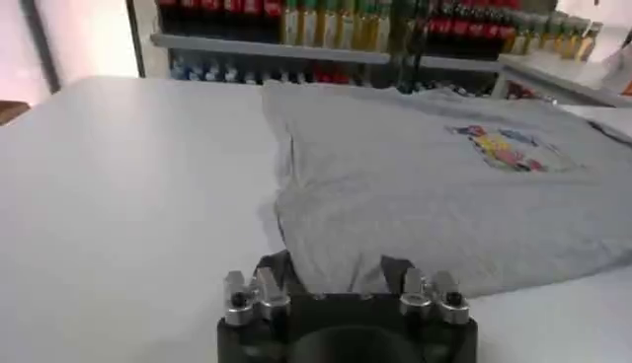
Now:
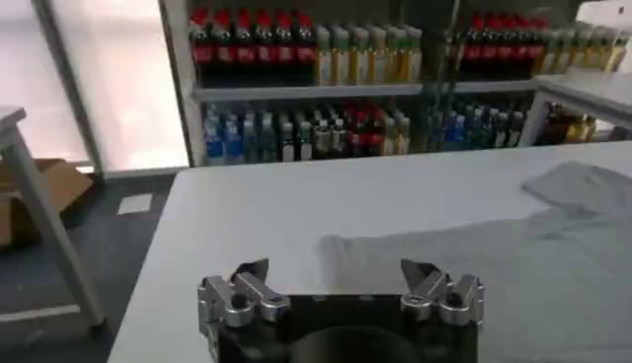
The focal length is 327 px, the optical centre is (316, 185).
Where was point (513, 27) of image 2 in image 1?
[486, 5]
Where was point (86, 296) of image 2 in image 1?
hidden
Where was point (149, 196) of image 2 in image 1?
hidden
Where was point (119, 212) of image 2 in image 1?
hidden
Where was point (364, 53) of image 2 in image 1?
[332, 15]
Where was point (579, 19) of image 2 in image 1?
[558, 8]
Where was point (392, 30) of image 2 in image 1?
out of view
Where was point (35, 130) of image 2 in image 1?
out of view
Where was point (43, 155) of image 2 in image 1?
out of view
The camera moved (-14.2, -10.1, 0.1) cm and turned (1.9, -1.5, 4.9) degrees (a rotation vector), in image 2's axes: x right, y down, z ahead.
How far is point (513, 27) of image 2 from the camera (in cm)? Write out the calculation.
Match in image 1: (486, 5)
Lens distortion: small
With the camera's turn undone = (486, 5) rotated by (-1.9, 1.5, -4.9) degrees = (478, 3)
Parallax in x = 478 - 513 = -35 px
Pixels from centre = 478 - 316 = 162 px
Depth = (focal length · move right - pixels from centre · move ahead) / parallax = (327 · (-14.2) - 162 · 0.1) / (-35) = (-4643.4 - 16.2) / (-35) = -4659.6 / (-35) = 133.1 cm
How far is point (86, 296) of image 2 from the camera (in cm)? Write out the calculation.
Match in image 1: hidden, so can't triangulate
Depth ≈ 103.2 cm
